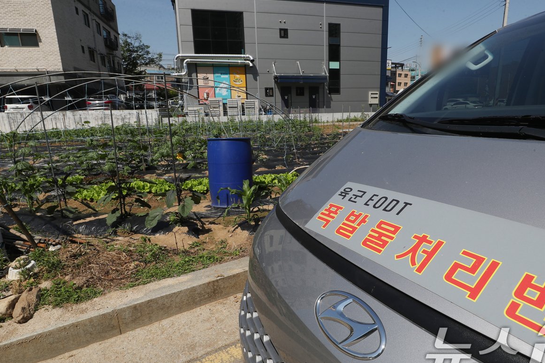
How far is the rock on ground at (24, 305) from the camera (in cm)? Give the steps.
Endpoints: (33, 287), (19, 323)
Actual size ≈ 27.5 cm
Size in pixels = √((33 - 19)² + (323 - 287)²) = 39 px
Focal length ≈ 330 px
Distance = focal length × actual size / size in pixels = 330 × 27.5 / 39 = 232.7 cm
